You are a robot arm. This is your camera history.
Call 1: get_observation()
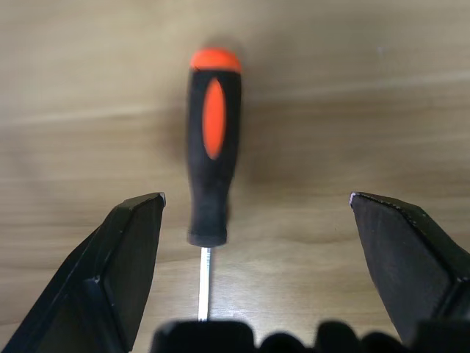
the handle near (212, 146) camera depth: 13 centimeters
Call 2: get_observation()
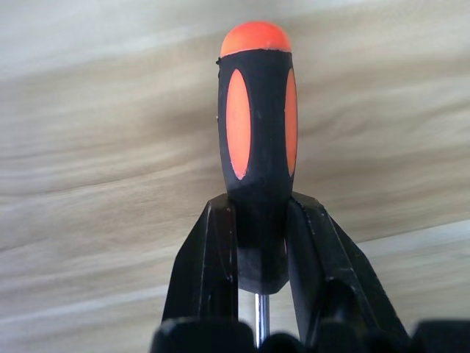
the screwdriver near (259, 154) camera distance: 8 centimeters
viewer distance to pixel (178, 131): 16 centimeters
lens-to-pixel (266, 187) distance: 8 centimeters
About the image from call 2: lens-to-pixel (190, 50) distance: 16 centimeters
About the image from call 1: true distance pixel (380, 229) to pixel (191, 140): 8 centimeters
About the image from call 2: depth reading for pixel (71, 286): 15 centimeters
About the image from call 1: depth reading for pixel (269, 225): 14 centimeters
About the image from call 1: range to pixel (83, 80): 14 centimeters
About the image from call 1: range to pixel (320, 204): 14 centimeters
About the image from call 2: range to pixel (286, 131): 8 centimeters
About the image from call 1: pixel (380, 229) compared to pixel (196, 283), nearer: pixel (380, 229)
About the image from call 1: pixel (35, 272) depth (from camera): 15 centimeters
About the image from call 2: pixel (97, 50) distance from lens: 16 centimeters
